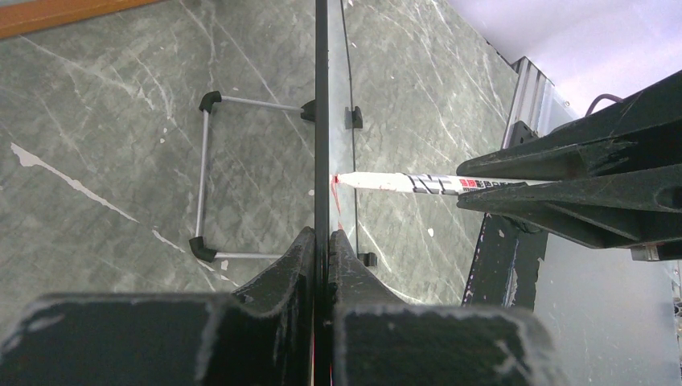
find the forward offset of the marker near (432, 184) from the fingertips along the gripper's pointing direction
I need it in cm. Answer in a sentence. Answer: The forward offset of the marker near (432, 184) from the gripper's fingertips along the gripper's pointing direction is 3.2cm.
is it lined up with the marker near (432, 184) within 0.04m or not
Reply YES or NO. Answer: NO.
